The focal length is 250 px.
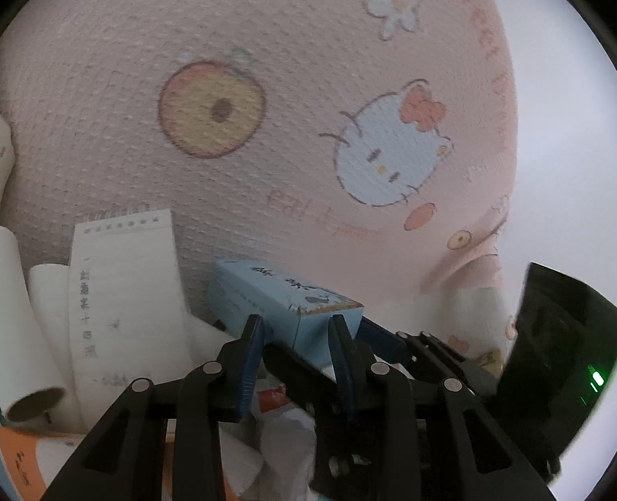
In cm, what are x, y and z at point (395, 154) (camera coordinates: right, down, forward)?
(9.2, -10.2, 23.7)

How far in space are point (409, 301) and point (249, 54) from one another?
0.57 m

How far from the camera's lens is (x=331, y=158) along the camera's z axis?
0.667ft

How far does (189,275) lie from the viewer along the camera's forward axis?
19.7 cm

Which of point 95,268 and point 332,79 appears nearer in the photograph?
point 95,268

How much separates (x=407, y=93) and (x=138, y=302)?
258 millimetres

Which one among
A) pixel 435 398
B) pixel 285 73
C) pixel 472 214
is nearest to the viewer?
pixel 435 398

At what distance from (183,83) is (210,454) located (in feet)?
0.55

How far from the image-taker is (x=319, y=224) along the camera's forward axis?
255 mm

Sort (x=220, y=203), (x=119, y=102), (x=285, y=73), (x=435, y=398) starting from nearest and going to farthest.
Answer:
(x=435, y=398), (x=119, y=102), (x=285, y=73), (x=220, y=203)

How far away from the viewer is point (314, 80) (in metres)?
0.14

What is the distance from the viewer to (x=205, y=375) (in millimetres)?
71

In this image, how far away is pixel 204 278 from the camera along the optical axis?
20.7 cm

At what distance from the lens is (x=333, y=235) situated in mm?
277

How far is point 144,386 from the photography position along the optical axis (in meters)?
0.06

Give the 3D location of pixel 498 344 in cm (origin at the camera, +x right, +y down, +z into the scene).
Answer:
(45.4, 21.4, 42.5)

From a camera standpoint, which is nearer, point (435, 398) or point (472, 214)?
point (435, 398)

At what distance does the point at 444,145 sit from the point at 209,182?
27.2 cm

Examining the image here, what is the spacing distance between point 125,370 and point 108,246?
74 mm

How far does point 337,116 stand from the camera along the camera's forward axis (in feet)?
0.57

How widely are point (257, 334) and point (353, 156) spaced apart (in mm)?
176

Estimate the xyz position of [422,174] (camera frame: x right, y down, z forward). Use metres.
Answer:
(0.146, -0.098, 0.284)

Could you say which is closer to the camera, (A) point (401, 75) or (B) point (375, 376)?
(B) point (375, 376)
